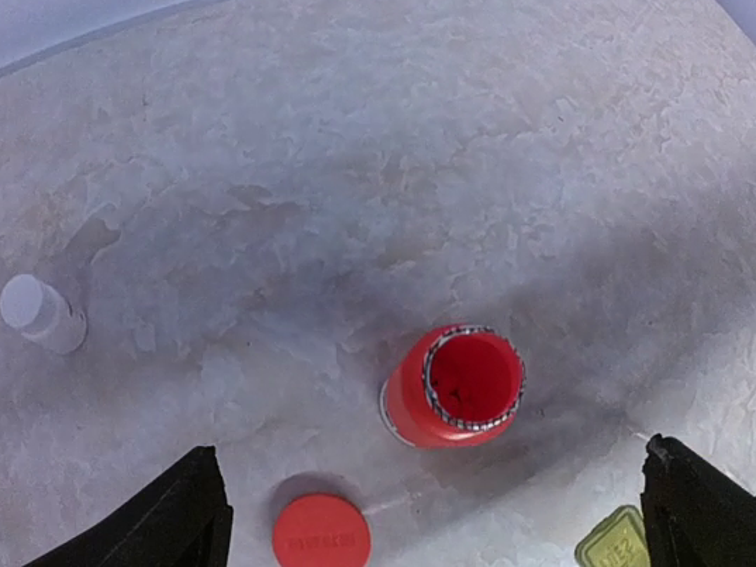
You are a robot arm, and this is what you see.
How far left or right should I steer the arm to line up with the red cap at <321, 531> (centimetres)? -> 5.5 centimetres left.
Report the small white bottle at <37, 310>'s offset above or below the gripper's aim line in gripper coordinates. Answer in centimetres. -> 3.6 centimetres down.
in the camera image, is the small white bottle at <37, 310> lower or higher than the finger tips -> Higher.
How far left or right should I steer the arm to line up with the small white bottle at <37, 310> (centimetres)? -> 20.0 centimetres left.
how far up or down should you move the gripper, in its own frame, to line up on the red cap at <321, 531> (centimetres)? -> 14.7 centimetres down.
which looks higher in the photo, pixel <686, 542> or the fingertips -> The fingertips.
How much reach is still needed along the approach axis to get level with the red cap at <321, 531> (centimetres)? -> ~6.6 centimetres.
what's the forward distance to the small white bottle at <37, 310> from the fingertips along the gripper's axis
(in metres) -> ~0.097 metres.
